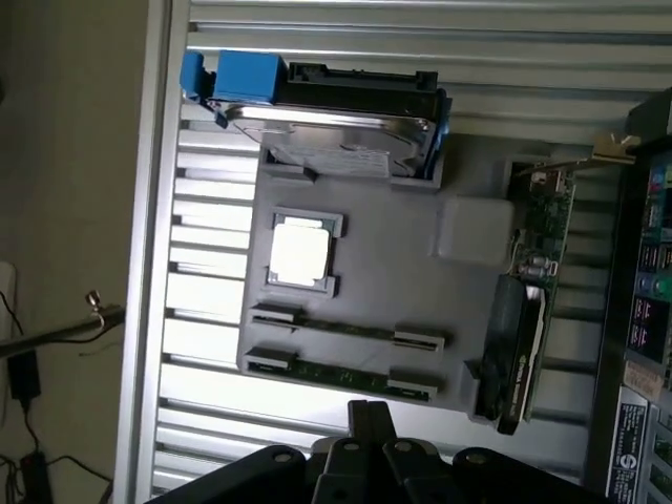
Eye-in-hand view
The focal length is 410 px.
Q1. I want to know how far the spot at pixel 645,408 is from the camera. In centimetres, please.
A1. approximately 28.5 cm

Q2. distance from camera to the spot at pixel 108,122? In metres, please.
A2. approximately 1.313 m

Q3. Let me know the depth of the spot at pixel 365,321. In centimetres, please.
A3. approximately 32.1 cm

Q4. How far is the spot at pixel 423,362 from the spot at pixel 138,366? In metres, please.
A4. approximately 0.245 m

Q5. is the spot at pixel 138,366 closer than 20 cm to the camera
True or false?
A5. false

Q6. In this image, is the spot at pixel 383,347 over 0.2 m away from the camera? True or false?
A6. true

